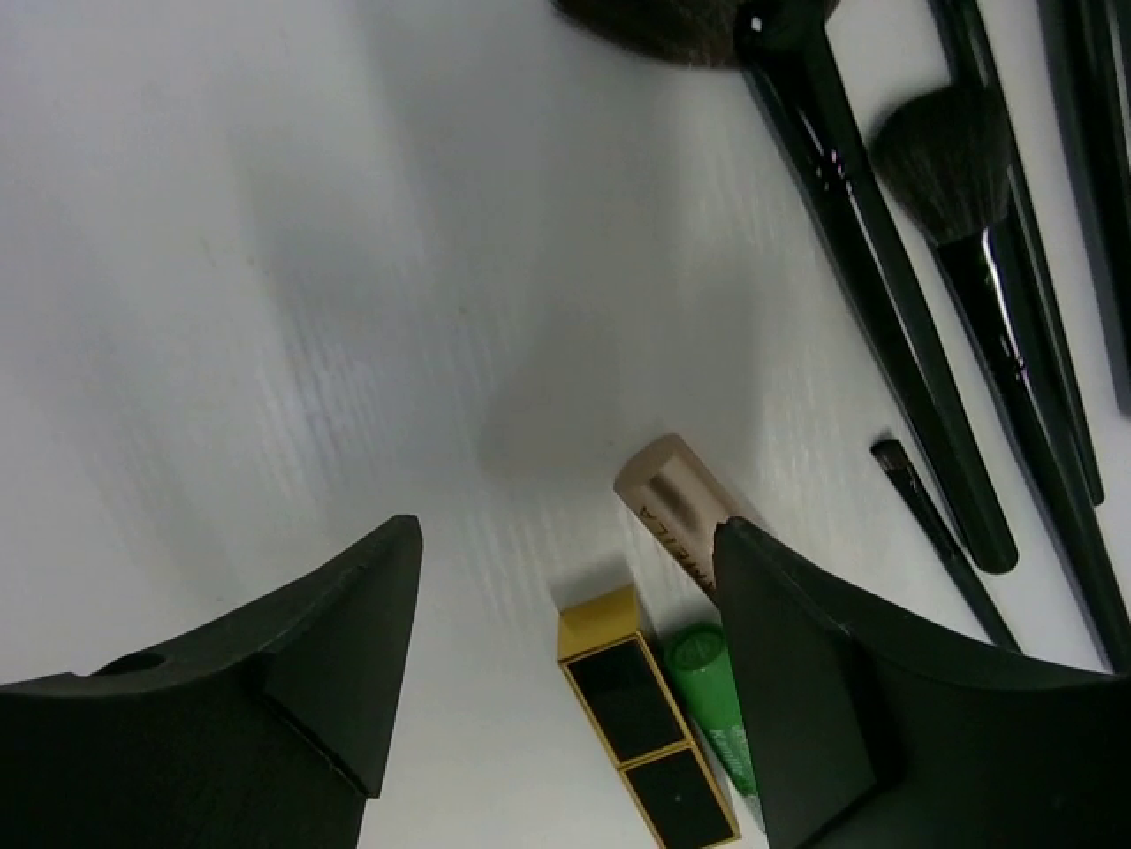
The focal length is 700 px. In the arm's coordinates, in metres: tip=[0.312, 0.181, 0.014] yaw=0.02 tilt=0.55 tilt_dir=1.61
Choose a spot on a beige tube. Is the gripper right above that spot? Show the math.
Beige tube: at (665, 485)
Where the gripper would land: (567, 480)
Gap right in the image ≈ 0.023 m
Gap up in the image ≈ 0.006 m
Image right, in the arm's axes = (cos(yaw), sin(yaw)) = (cos(0.02), sin(0.02)) = (1.000, 0.020)
Image up, in the arm's axes = (-sin(yaw), cos(yaw)) = (-0.020, 1.000)
Move = gap right · image right + gap up · image up = 0.023 · (1.000, 0.020) + 0.006 · (-0.020, 1.000) = (0.023, 0.006) m
Goal = tip + move = (0.312, 0.181) + (0.023, 0.006) = (0.335, 0.187) m
Distance to move = √(0.023² + 0.006²) = 0.024 m
Lined up (within 0.02 m)? 0.024 ≥ 0.02, so no
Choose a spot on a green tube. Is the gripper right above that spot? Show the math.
Green tube: at (697, 658)
Where the gripper would land: (567, 480)
Gap right in the image ≈ 0.034 m
Gap up in the image ≈ -0.045 m
Image right, in the arm's axes = (cos(yaw), sin(yaw)) = (cos(0.02), sin(0.02)) = (1.000, 0.020)
Image up, in the arm's axes = (-sin(yaw), cos(yaw)) = (-0.020, 1.000)
Move = gap right · image right + gap up · image up = 0.034 · (1.000, 0.020) + (-0.045) · (-0.020, 1.000) = (0.035, -0.044) m
Goal = tip + move = (0.312, 0.181) + (0.035, -0.044) = (0.347, 0.137) m
Distance to move = √(0.035² + (-0.044)²) = 0.056 m
Lined up (within 0.02 m)? 0.056 ≥ 0.02, so no
